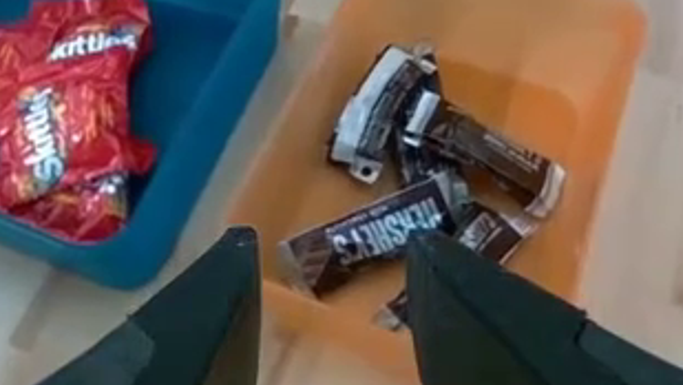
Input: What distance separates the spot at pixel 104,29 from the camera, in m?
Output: 0.379 m.
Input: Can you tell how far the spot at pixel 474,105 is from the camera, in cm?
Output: 37.3 cm.
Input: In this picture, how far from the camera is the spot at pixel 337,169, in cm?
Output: 35.0 cm.
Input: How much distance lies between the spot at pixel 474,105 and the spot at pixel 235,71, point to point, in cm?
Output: 12.6 cm.
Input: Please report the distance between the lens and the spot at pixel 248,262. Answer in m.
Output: 0.091 m.
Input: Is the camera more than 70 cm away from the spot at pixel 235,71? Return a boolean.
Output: False
